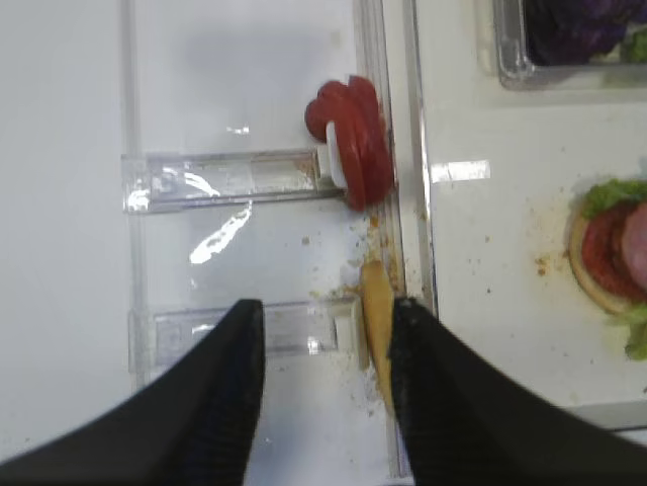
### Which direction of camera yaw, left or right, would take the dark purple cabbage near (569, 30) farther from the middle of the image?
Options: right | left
left

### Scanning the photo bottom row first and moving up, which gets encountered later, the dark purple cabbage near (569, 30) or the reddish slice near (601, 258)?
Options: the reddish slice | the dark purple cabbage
the dark purple cabbage

